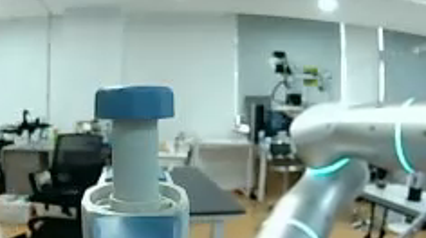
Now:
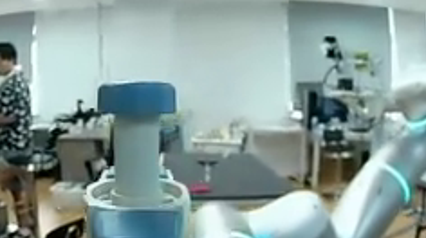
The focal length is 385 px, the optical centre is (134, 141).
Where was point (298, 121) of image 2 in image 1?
[245, 135]
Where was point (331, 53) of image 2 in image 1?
[280, 68]
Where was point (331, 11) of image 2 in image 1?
[281, 25]
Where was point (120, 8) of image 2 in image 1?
[69, 18]
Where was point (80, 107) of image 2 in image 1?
[25, 118]
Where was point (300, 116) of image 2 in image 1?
[247, 129]
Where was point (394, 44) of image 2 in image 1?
[344, 59]
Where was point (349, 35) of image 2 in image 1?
[299, 49]
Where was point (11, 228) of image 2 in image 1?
out of view
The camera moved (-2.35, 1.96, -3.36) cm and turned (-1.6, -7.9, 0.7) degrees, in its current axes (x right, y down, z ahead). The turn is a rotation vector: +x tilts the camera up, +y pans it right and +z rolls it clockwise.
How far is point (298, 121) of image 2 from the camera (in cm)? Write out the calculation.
Same point in image 1: (245, 135)
Lens distortion: too large to triangulate
Depth ≈ 483.5 cm
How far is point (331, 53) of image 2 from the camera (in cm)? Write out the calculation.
Same point in image 1: (280, 68)
Lens distortion: too large to triangulate
Depth ≈ 197.2 cm
